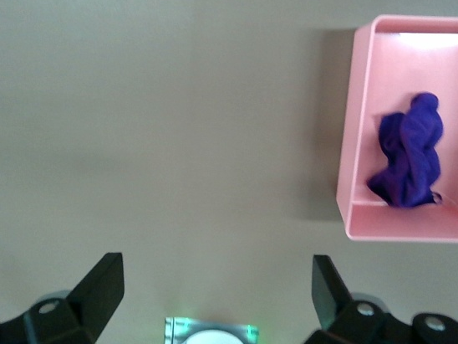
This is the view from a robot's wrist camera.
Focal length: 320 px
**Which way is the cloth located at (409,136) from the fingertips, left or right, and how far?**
Right 26.8 cm.

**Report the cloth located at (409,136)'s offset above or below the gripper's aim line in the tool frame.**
Up 3.3 cm.

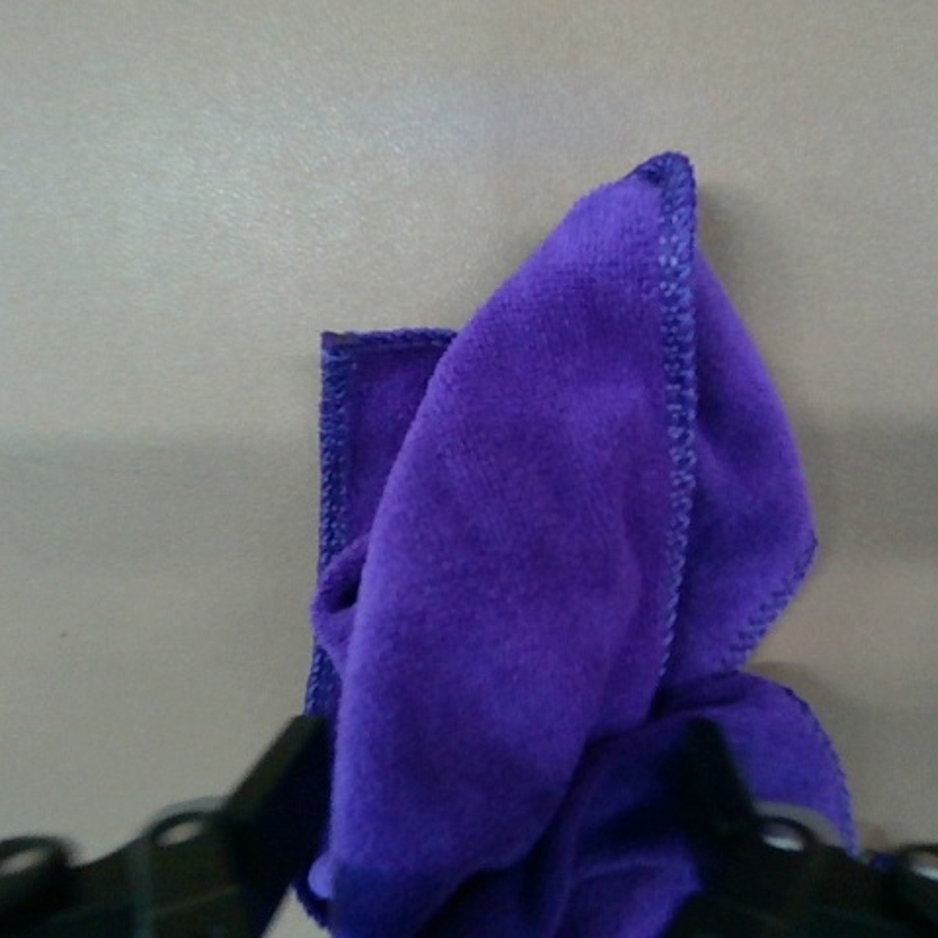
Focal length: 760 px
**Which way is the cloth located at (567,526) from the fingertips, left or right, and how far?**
Right 1.1 cm.

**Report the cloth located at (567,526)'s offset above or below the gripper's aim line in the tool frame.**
Up 5.5 cm.

